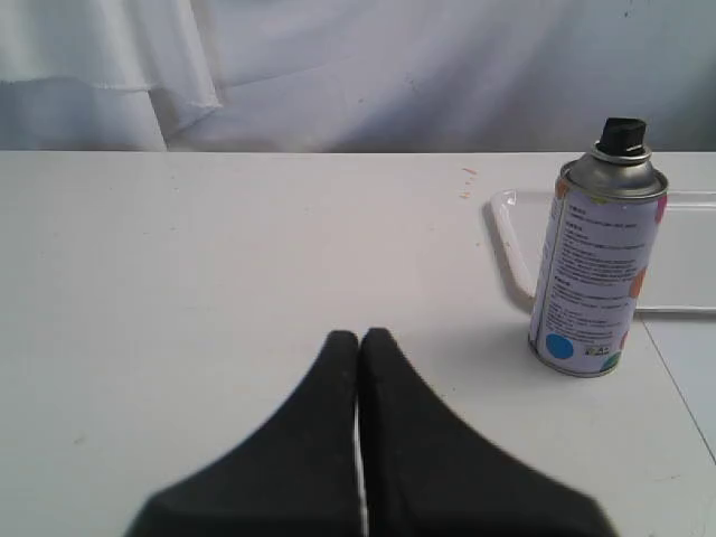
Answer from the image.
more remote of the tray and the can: the tray
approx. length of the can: 0.164 metres
